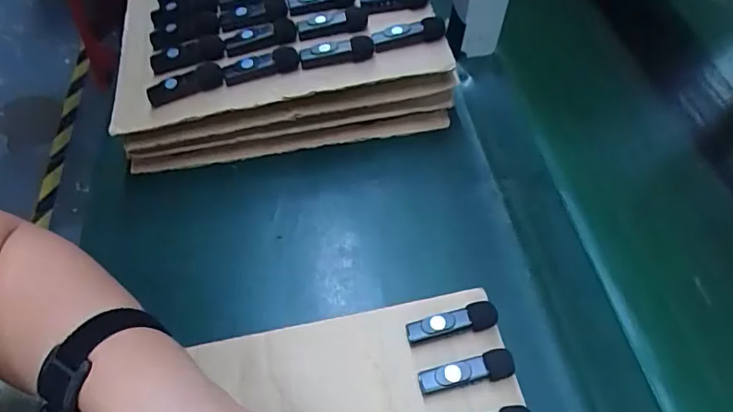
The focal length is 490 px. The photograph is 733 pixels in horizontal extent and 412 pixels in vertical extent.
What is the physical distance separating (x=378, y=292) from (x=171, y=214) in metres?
0.194

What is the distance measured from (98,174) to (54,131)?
20.6 centimetres

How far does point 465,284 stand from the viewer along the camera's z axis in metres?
0.369

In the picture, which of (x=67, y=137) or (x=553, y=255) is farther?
(x=67, y=137)

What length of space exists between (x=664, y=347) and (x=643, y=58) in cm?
55.1

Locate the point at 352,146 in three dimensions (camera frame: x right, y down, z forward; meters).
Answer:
(-0.013, -0.057, 0.463)

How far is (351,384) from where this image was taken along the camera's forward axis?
333mm

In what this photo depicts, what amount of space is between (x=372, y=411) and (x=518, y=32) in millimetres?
701

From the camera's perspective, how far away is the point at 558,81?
1018 mm

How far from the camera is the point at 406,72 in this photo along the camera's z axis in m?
0.414

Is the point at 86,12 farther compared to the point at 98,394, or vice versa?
the point at 86,12

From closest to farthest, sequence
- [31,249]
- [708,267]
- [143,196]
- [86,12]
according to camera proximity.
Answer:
[31,249] → [143,196] → [708,267] → [86,12]

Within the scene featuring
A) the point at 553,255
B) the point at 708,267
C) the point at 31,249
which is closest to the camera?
the point at 31,249

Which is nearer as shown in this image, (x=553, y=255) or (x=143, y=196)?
(x=553, y=255)

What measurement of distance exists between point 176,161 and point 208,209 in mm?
58

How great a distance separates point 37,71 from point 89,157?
430 millimetres

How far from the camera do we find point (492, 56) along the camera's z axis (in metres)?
0.515

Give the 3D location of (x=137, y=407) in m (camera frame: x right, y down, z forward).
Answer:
(-0.117, 0.103, 0.249)

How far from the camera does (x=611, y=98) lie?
3.518 ft

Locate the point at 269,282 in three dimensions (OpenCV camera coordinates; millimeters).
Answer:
(-76, 60, 383)

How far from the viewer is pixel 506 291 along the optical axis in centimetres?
37.0

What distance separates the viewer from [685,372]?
2.736ft

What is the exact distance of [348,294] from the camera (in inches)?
14.72
